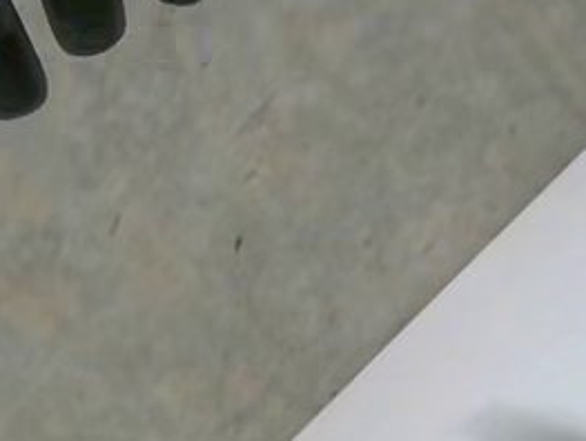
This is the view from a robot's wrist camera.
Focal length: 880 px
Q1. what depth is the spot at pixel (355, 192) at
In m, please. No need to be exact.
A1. The spot at pixel (355, 192) is at a depth of 0.50 m.

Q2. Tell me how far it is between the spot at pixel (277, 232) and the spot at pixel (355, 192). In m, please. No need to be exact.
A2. The estimated distance from the spot at pixel (355, 192) to the spot at pixel (277, 232) is 0.05 m.

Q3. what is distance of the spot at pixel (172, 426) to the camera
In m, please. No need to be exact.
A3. Measured from the camera, the spot at pixel (172, 426) is 0.48 m away.

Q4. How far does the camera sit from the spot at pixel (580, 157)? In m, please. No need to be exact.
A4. From where the picture was taken, the spot at pixel (580, 157) is about 0.51 m away.

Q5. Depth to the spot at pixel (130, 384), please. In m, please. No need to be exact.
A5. From where the picture was taken, the spot at pixel (130, 384) is about 0.47 m away.

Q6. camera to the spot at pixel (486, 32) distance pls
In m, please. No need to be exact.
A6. The spot at pixel (486, 32) is at a depth of 0.51 m.

